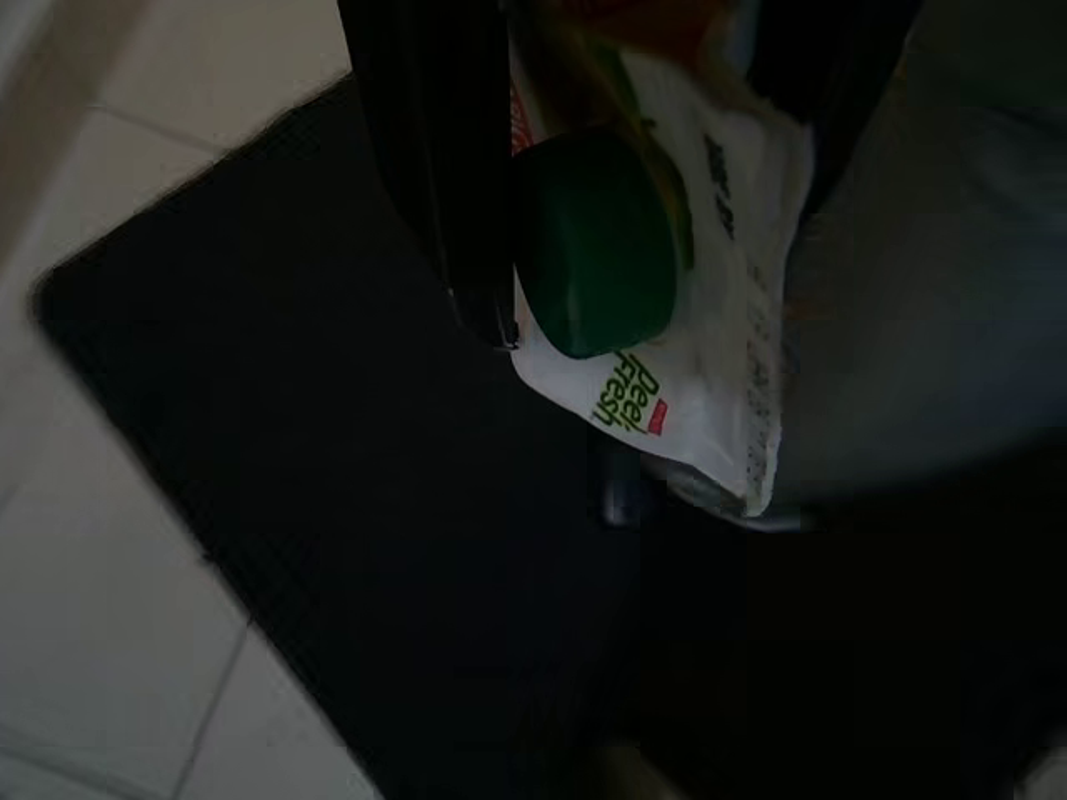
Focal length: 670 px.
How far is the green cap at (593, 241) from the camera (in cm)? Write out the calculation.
Physical size ≈ 2.6 cm
Opposite edges: (553, 139), (635, 344)
Size in the image = √((635 - 553)² + (344 - 139)²) = 221 px
Distance = focal length · physical size / size in the image = 670 · 2.6 / 221 = 7.9 cm
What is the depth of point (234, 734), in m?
0.556
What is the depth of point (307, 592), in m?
0.568
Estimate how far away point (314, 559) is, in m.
0.571
